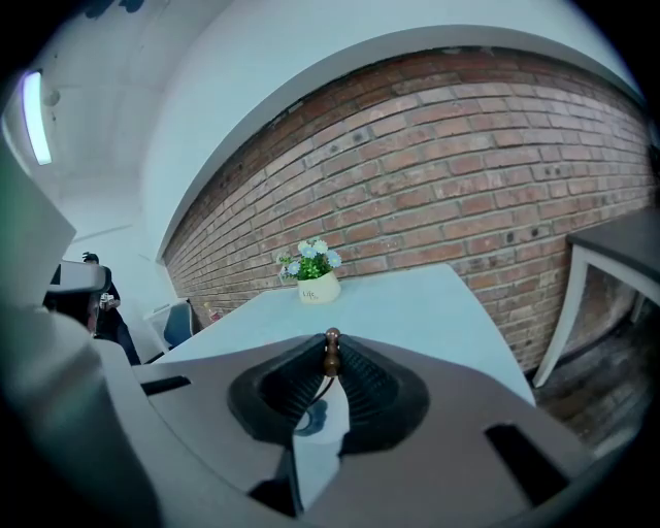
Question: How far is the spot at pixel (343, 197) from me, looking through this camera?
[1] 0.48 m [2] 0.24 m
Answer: 1

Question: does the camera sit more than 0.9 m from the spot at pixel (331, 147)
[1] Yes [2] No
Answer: 2

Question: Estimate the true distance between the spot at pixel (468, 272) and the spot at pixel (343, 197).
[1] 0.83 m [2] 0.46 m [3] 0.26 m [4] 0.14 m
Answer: 2

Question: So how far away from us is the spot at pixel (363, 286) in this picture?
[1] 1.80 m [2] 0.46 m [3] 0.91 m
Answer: 2

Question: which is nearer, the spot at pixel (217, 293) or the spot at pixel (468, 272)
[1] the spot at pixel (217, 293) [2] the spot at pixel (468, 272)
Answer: 2

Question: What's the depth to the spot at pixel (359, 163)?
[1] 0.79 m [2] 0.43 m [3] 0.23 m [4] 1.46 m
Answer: 2

